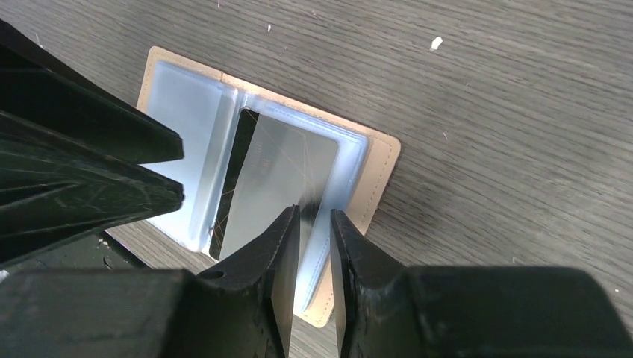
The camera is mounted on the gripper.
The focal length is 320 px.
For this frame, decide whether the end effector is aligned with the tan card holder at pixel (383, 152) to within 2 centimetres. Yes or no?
no
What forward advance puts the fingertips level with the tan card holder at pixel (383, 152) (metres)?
0.019
